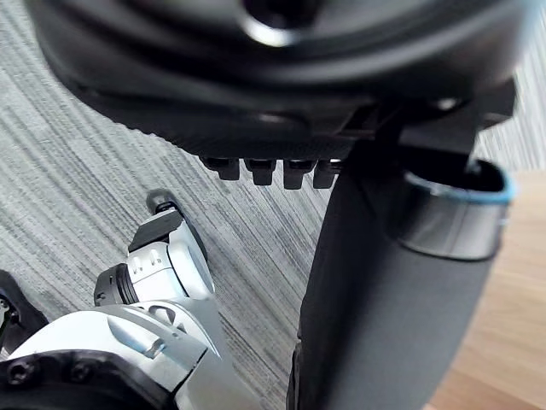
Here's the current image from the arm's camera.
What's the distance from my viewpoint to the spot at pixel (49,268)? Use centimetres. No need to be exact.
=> ~46 cm
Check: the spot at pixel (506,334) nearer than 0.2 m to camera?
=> no
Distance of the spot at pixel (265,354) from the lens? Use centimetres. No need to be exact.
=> ~67 cm
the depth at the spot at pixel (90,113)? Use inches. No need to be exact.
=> ~18 in
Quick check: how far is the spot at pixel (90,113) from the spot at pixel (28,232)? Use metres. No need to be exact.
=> ~0.24 m
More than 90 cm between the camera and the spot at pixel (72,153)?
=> no
